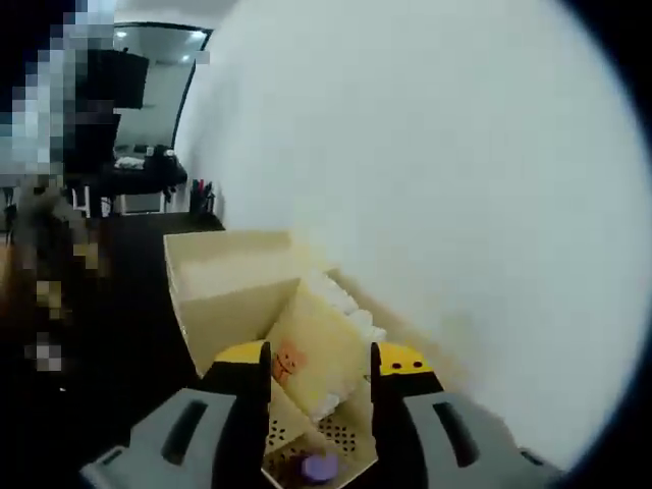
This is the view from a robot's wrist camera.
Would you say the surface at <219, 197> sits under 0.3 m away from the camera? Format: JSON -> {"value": false}
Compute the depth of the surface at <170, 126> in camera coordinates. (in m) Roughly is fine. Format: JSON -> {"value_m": 1.70}
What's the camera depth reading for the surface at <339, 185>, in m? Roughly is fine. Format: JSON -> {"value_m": 0.31}
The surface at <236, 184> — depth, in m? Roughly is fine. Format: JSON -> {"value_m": 0.56}
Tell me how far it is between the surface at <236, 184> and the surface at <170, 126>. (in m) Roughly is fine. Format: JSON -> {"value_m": 2.19}
